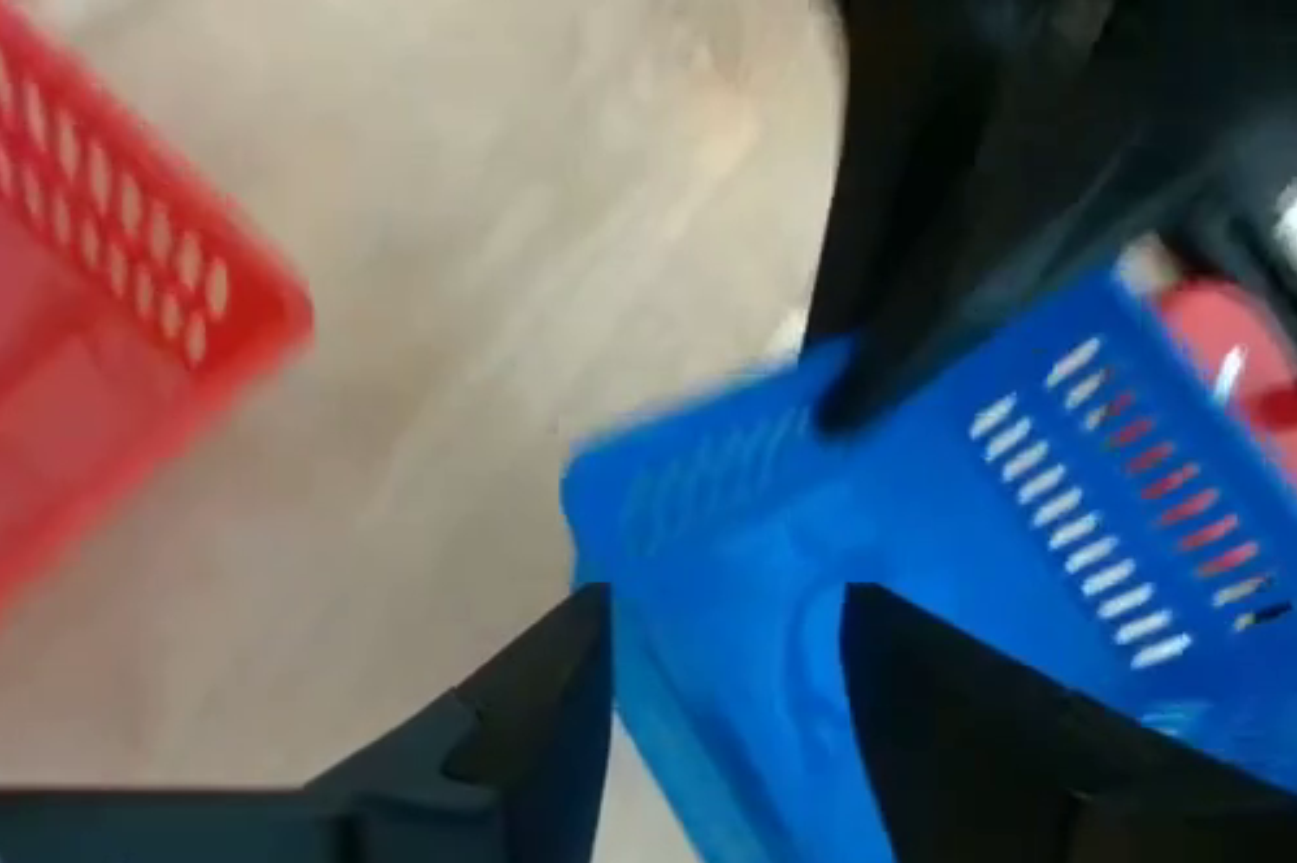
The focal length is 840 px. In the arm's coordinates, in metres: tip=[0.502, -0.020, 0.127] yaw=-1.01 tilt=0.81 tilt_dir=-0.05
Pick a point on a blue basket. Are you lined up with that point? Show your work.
Blue basket: pixel (1269, 635)
Going straight down, the gripper lands at: (436, 665)
Gap right in the image ≈ 0.151 m
Gap up in the image ≈ 0.004 m
Image right, in the arm's axes = (cos(yaw), sin(yaw)) = (cos(-1.01), sin(-1.01)) = (0.532, -0.847)
Image up, in the arm's axes = (-sin(yaw), cos(yaw)) = (0.847, 0.532)
Move = gap right · image right + gap up · image up = 0.151 · (0.532, -0.847) + 0.004 · (0.847, 0.532) = (0.084, -0.126) m
Goal = tip + move = (0.502, -0.020) + (0.084, -0.126) = (0.586, -0.146) m
Distance to move = √(0.084² + (-0.126)²) = 0.151 m
Lined up (within 0.02 m)? 0.151 ≥ 0.02, so no
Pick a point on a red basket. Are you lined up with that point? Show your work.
Red basket: pixel (55, 308)
Going straight down, the gripper lands at: (436, 665)
Gap right in the image ≈ -0.092 m
Gap up in the image ≈ 0.072 m
Image right, in the arm's axes = (cos(yaw), sin(yaw)) = (cos(-1.01), sin(-1.01)) = (0.532, -0.847)
Image up, in the arm's axes = (-sin(yaw), cos(yaw)) = (0.847, 0.532)
Move = gap right · image right + gap up · image up = -0.092 · (0.532, -0.847) + 0.072 · (0.847, 0.532) = (0.012, 0.116) m
Goal = tip + move = (0.502, -0.020) + (0.012, 0.116) = (0.514, 0.096) m
Distance to move = √(0.012² + 0.116²) = 0.117 m
Lined up (within 0.02 m)? 0.117 ≥ 0.02, so no
